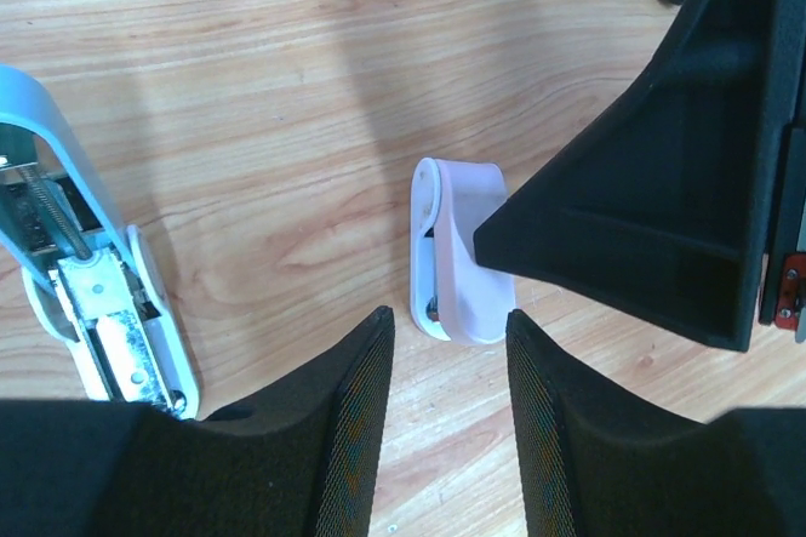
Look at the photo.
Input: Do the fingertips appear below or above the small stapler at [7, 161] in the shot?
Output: Below.
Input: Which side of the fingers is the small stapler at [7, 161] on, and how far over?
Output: 0.088 m to the left.
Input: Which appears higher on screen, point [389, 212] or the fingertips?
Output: Point [389, 212].
